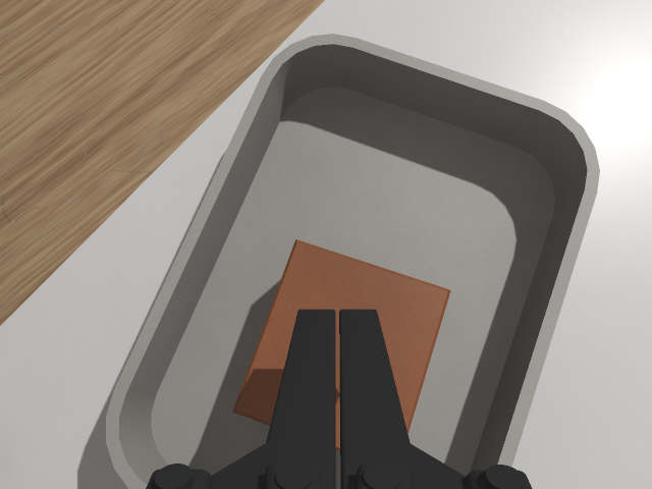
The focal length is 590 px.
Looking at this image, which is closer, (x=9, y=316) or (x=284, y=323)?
(x=284, y=323)

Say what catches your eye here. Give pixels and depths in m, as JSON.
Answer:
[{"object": "block", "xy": [337, 289], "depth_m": 0.146}, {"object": "tray", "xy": [383, 200], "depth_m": 0.177}]

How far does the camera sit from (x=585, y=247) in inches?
6.89

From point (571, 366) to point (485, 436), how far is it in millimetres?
34

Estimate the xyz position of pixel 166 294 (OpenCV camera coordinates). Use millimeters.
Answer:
(-40, 13, 148)

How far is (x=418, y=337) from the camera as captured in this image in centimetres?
14.2

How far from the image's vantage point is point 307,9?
0.198 m

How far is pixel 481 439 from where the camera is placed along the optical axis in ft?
0.521

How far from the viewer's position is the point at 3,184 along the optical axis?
0.187 m

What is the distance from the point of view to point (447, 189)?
6.99 inches

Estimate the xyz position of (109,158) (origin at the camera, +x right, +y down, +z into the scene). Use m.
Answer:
(-0.069, -0.028, 0.188)

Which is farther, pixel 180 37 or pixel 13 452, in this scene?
pixel 180 37

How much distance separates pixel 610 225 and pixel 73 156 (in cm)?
16.8

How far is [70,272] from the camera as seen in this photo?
0.178 meters

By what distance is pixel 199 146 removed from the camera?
0.187 metres

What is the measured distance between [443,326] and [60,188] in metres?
0.126

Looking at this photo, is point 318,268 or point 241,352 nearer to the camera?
point 318,268

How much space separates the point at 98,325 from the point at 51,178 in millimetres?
51
